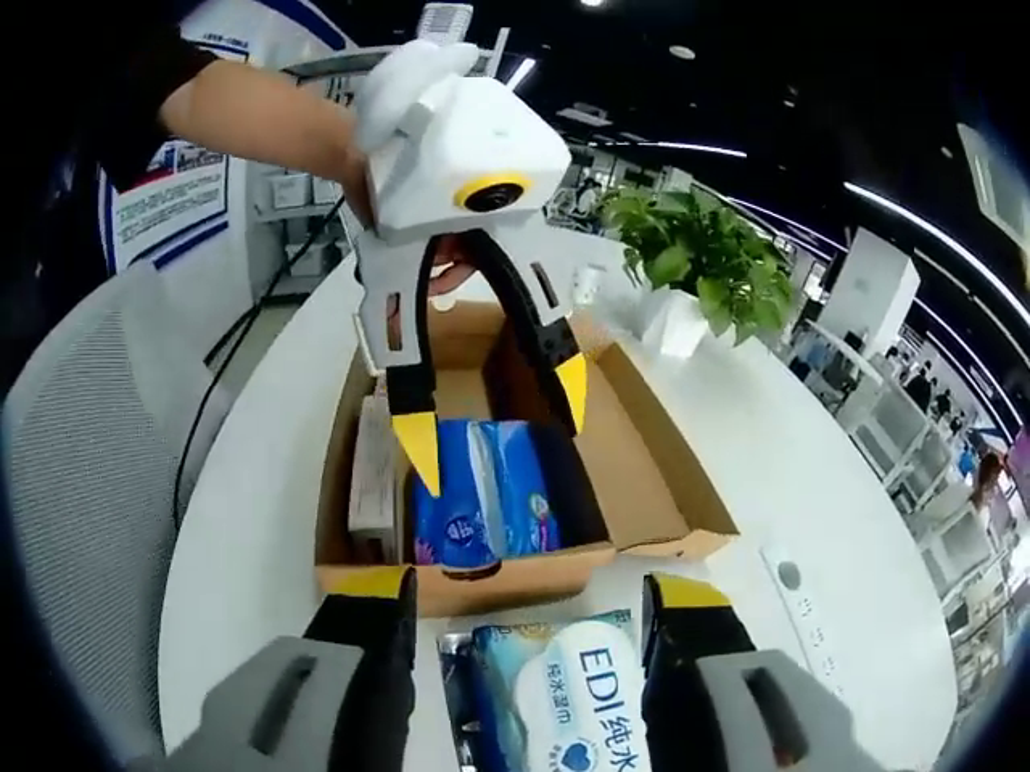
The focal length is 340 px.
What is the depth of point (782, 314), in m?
0.415
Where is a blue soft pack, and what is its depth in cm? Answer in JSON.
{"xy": [491, 513], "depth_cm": 20.0}
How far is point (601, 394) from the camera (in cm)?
40.2
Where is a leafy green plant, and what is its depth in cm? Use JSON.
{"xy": [688, 245], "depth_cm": 43.6}
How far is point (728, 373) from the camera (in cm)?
60.5
